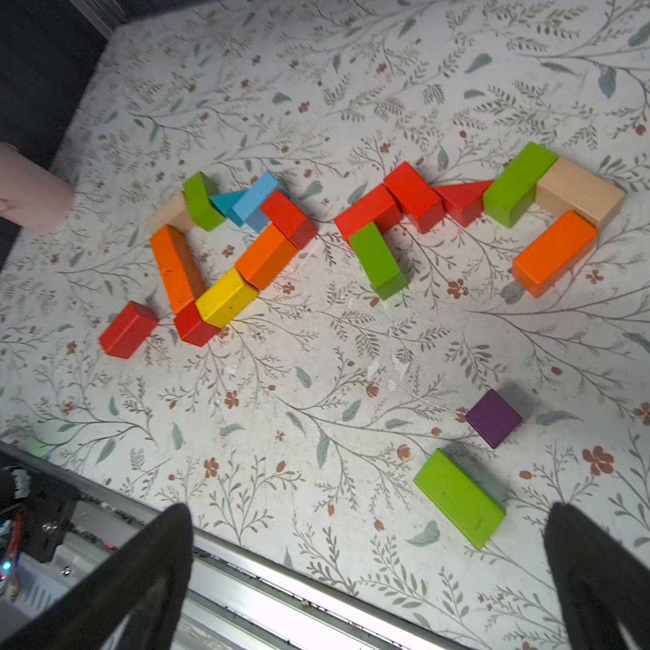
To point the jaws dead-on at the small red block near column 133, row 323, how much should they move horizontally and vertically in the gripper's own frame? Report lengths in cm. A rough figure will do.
28 cm left and 10 cm down.
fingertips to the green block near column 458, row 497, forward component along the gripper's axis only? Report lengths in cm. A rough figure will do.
Approximately 12 cm.
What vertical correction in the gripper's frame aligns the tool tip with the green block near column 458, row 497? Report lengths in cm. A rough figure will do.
13 cm down.
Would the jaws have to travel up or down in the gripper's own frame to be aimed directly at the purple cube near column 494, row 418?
Down.
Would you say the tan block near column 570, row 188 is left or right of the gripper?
Right.
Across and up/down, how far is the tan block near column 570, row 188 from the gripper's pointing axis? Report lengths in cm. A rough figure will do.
16 cm right and 4 cm up.
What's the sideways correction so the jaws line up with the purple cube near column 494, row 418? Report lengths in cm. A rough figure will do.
8 cm right.
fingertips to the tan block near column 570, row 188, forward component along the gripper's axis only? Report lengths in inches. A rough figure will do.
Approximately 10 in.
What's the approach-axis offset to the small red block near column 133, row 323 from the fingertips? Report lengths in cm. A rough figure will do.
Approximately 31 cm.
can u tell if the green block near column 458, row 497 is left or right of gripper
Right.
